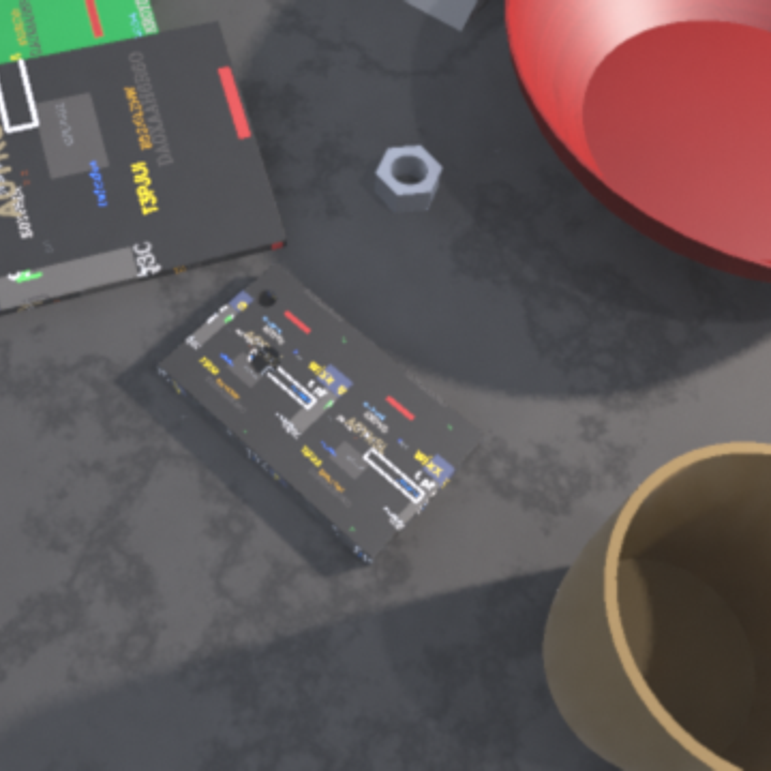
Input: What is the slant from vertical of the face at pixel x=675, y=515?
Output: 4 degrees
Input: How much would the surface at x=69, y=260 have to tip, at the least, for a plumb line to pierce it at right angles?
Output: 11 degrees
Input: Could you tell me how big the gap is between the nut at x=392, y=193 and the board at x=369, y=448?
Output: 6 cm
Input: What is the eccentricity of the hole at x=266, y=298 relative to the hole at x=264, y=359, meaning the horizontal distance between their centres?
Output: 3 cm
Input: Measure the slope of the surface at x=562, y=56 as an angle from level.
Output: 43 degrees
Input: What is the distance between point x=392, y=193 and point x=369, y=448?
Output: 12 cm
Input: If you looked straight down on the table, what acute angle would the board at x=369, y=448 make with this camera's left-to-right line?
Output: 42 degrees
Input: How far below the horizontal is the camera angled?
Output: 64 degrees
